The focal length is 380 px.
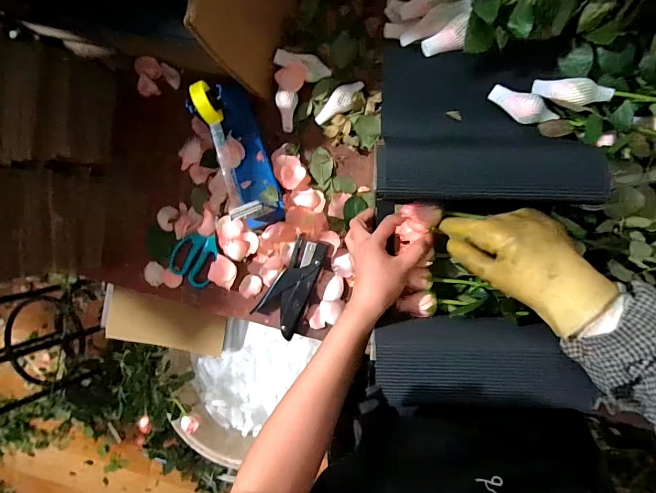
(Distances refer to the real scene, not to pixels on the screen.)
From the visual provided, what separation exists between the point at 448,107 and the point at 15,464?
6.954 feet

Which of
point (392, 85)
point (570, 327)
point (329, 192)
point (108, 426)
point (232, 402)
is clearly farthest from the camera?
point (108, 426)

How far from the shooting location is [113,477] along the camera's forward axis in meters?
1.577

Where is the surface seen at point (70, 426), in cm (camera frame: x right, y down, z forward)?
(-107.2, 74.8, 156.6)

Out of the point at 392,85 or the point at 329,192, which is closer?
the point at 392,85

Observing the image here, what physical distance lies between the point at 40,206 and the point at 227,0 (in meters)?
0.378

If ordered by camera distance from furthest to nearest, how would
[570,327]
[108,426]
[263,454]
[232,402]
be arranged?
[108,426]
[232,402]
[263,454]
[570,327]

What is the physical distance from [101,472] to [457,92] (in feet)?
6.387

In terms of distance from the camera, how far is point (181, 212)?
590mm

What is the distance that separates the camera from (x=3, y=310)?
154.6 centimetres

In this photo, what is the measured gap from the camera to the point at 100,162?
57.6 centimetres

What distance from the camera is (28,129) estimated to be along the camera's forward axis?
0.481 m

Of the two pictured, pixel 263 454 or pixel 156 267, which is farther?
pixel 156 267

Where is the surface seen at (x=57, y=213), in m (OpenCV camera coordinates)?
(-0.389, -0.047, 0.541)

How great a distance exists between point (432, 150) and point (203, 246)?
36.9 centimetres

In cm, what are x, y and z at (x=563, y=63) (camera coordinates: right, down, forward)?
(28.0, -21.7, 44.6)

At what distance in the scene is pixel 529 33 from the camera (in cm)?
39.8

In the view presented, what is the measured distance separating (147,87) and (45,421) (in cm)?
163.9

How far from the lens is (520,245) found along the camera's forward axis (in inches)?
13.90

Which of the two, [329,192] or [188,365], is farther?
[188,365]

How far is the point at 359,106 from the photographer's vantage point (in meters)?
0.536

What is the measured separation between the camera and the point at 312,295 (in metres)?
0.571

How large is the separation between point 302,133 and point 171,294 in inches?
13.18
